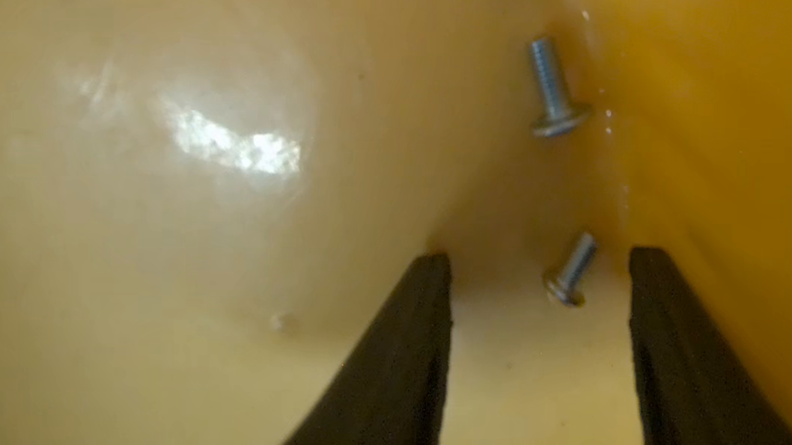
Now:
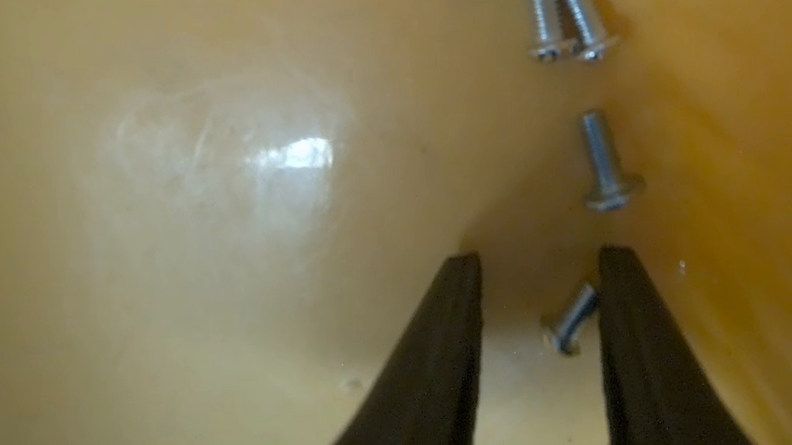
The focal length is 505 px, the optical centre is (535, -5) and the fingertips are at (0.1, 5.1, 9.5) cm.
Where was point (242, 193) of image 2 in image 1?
[158, 118]
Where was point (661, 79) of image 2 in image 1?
[611, 4]
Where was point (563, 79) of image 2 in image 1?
[510, 1]
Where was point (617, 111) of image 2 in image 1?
[566, 35]
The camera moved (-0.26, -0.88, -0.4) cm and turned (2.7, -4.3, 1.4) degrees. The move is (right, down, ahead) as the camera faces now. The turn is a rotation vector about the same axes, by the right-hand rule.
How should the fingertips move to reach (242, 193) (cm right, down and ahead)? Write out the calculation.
In image 1: (158, 118)
Lens distortion: small, but non-square pixels can throw off triangulation
Depth by eye ≈ 9.0 cm
Right of the camera ≈ -5.2 cm
Down from the camera ≈ 3.3 cm
Offset = (right, down, depth) − fingertips = (-5.2, 3.3, 9.0) − (0.1, 5.1, 9.5) = (-5.3, -1.8, -0.5) cm
Between the fingers? no
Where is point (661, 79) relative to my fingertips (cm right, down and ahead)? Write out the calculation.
In image 1: (611, 4)
Lens distortion: small, but non-square pixels can throw off triangulation
Depth by eye ≈ 9.4 cm
Right of the camera = (x − centre x) × depth ÷ focal length = (661 − 535) × 9.4 ÷ 505 = 2.3 cm
Down from the camera = (y − centre y) × depth ÷ focal length = (79 − (-5)) × 9.4 ÷ 505 = 1.6 cm
Offset = (right, down, depth) − fingertips = (2.3, 1.6, 9.4) − (0.1, 5.1, 9.5) = (2.2, -3.5, -0.1) cm
Between the fingers? no
